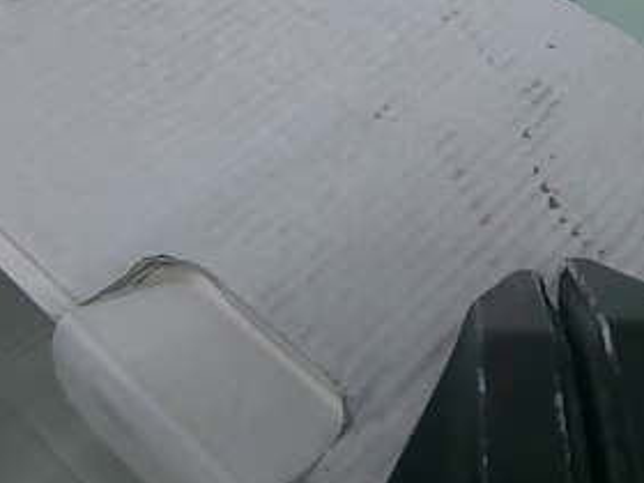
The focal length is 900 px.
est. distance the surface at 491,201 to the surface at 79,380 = 5 centimeters
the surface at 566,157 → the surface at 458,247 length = 2 centimeters
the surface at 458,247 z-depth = 11 centimeters
